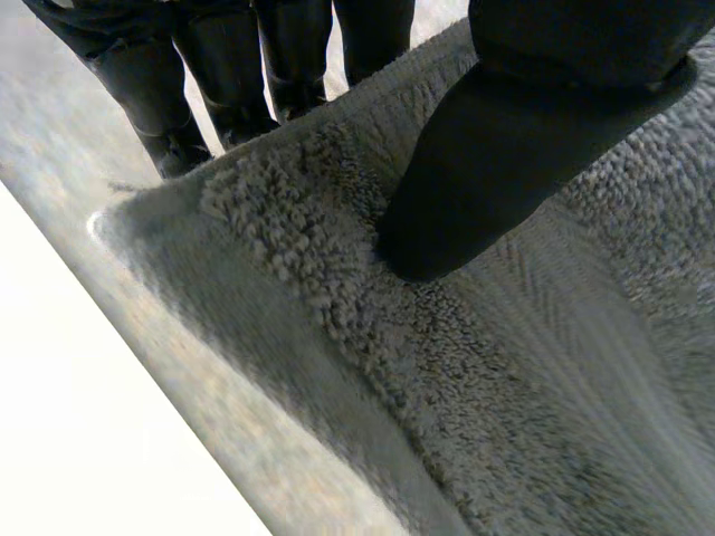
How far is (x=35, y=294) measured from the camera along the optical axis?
72.6 cm

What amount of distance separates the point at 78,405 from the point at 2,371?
133mm

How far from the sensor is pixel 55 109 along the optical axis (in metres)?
0.764

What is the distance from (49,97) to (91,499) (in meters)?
0.687

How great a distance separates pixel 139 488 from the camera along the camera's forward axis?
2.297 ft

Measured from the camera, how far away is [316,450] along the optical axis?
0.714 meters

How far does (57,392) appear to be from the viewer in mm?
714

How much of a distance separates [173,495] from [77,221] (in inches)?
19.19

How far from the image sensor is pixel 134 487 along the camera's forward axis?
27.56 inches

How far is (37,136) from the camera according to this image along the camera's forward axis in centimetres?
76.3

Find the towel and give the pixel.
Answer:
[503,391]

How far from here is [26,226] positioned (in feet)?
2.426

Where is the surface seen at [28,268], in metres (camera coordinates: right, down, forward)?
(-0.554, -0.005, 0.729)

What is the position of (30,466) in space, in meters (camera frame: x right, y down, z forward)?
(-0.528, 0.314, 0.700)

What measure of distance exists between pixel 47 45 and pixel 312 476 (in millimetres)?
880
